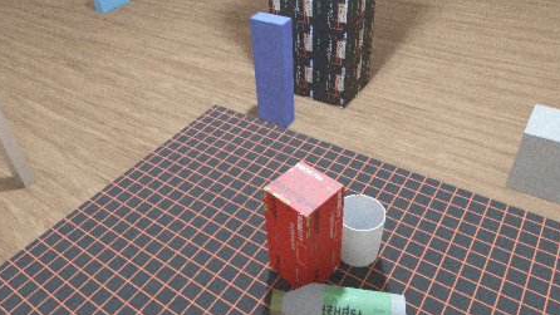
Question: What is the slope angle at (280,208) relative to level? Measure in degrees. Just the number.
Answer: 89

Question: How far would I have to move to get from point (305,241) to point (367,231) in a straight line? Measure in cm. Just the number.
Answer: 9.6

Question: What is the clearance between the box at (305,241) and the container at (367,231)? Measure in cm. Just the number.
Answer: 0.6

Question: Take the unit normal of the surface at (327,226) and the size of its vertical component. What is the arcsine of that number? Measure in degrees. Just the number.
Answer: 0

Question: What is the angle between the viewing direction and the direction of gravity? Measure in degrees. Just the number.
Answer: 50

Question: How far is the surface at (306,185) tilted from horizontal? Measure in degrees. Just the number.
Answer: 0

